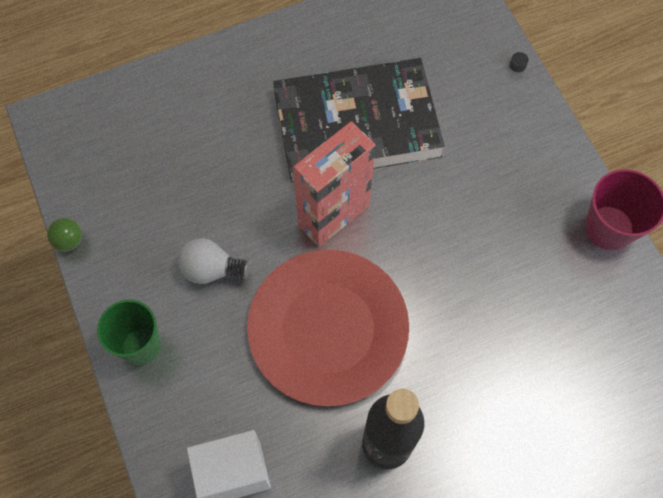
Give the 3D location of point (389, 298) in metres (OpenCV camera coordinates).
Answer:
(0.072, 0.061, 1.057)

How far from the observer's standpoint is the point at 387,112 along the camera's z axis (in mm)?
1136

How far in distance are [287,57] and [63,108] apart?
0.319 m

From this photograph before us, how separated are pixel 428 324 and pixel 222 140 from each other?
373mm

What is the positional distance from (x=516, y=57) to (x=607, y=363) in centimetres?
44.0

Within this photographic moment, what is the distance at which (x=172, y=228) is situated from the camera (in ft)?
3.628

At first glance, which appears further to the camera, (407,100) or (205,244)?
(407,100)

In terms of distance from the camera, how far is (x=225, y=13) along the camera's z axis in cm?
221.4

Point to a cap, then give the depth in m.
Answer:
(519,61), 1.183 m

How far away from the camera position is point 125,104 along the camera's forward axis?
1.174 metres

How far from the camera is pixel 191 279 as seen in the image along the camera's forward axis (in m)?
1.045

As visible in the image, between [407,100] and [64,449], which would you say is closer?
[407,100]

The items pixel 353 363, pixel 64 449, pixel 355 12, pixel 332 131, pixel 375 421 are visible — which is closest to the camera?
pixel 375 421

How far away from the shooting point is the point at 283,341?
1.046 metres

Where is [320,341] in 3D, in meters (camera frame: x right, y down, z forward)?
(-0.014, 0.114, 1.046)

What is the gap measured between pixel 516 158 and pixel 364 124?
8.32 inches

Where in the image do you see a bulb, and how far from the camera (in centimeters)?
(209, 262), 103.4 centimeters

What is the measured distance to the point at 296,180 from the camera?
978mm

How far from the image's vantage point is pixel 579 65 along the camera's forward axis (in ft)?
7.075
